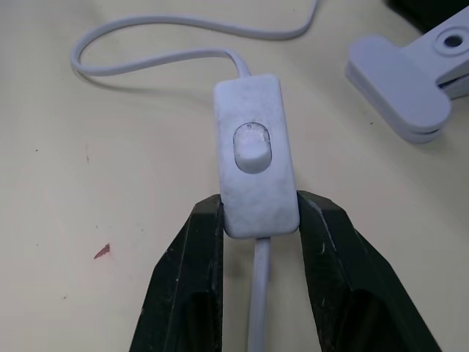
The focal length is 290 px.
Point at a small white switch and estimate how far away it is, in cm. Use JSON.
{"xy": [254, 165], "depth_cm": 8.9}
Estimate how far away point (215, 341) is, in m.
0.07
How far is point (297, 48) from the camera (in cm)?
18.4
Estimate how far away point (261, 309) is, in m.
0.08
